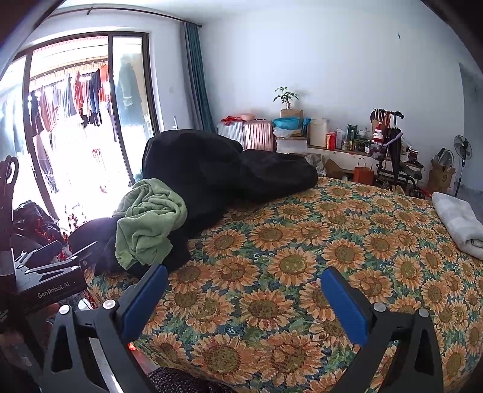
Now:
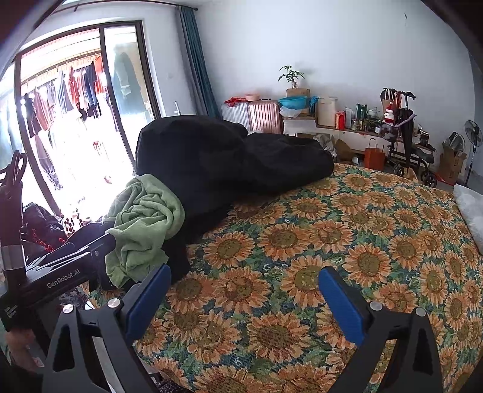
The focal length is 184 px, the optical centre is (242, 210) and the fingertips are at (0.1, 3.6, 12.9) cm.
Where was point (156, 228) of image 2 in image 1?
[166, 217]
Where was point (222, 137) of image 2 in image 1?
[220, 150]
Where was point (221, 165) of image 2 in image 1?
[220, 173]
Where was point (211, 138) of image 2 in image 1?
[212, 151]
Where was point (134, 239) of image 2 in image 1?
[146, 225]
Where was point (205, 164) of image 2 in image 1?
[204, 172]
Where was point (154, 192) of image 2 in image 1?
[162, 192]
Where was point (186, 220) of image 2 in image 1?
[188, 218]
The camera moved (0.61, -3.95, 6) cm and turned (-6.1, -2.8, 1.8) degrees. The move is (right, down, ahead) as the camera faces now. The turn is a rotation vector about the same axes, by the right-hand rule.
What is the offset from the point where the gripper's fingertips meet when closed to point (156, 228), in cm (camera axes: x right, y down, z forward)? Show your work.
Match in image 1: (166, 217)
Lens distortion: small
Corrected for the turn = (166, 217) rotated by (6.1, 2.8, -1.8) degrees = (176, 200)
Parallax in y = 200 − 228 = -28 px
Pixels from centre = 200 − 210 = -10 px
Depth = (focal length × move down − pixels from centre × move ahead) / parallax = (184 × (-3.95) − (-10) × 6) / (-28) = (-726.8 − (-60)) / (-28) = -666.8 / (-28) = 23.8 cm
Right of the camera ≈ -12.1 cm
Down from the camera ≈ 2.6 cm
From the fingertips = (right, down, depth) − fingertips = (-12.1, 2.6, 23.8) − (0.1, 3.6, 12.9) = (-12.2, -1.0, 10.9) cm
Between the fingers? no
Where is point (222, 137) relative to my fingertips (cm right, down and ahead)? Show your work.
Match in image 1: (220, 150)
Lens distortion: small
Corrected for the turn = (220, 150) rotated by (6.1, 2.8, -1.8) degrees = (226, 128)
Parallax in y = 128 − 137 = -9 px, too small to triangulate
Depth by eye ≈ 32.8 cm
Right of the camera ≈ -3.9 cm
Down from the camera ≈ -13.7 cm
From the fingertips = (right, down, depth) − fingertips = (-3.9, -13.7, 32.8) − (0.1, 3.6, 12.9) = (-4.0, -17.3, 19.9) cm
Between the fingers? no
